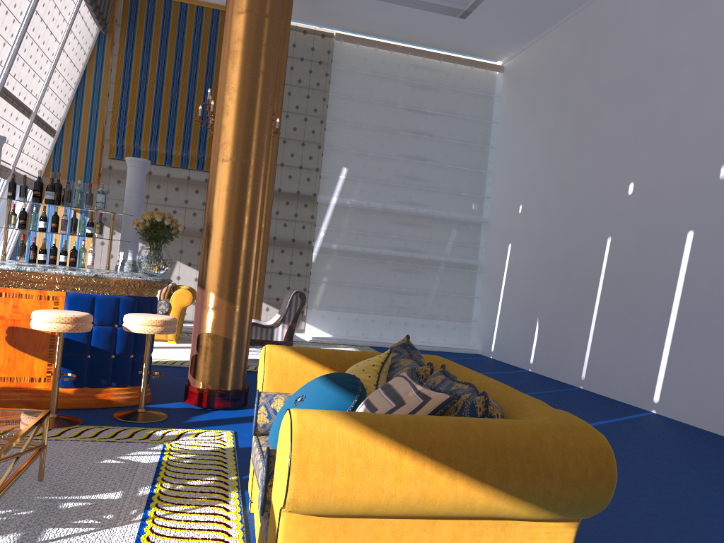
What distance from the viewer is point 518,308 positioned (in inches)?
431

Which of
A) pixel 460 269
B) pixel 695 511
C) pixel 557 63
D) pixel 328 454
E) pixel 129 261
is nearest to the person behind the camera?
pixel 328 454

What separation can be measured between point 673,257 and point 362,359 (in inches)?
214

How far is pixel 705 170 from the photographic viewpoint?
22.9 ft

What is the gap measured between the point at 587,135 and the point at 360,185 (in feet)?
14.0

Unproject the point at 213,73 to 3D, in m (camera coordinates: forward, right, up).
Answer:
(11.18, -2.90, 3.66)

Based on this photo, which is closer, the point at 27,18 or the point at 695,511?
the point at 695,511

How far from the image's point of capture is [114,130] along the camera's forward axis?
425 inches

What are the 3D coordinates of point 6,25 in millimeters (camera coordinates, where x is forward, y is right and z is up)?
(7407, -4365, 2989)

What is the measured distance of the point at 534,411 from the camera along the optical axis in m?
2.12

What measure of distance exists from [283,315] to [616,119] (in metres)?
5.32

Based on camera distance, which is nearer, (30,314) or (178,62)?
(30,314)

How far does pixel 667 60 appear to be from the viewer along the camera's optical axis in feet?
25.6

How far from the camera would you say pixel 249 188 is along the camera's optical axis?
5347mm

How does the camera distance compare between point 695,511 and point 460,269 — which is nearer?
point 695,511

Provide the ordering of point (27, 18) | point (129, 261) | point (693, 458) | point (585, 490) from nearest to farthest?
point (585, 490)
point (693, 458)
point (129, 261)
point (27, 18)

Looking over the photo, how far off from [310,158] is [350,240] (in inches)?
67.4

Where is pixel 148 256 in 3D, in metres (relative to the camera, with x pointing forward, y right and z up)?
(5.14, -1.86, 0.18)

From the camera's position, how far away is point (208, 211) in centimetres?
538

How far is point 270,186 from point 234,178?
4.68m

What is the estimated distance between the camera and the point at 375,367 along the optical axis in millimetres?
2810

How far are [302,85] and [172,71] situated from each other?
2329 mm

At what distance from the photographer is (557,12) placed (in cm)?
1016
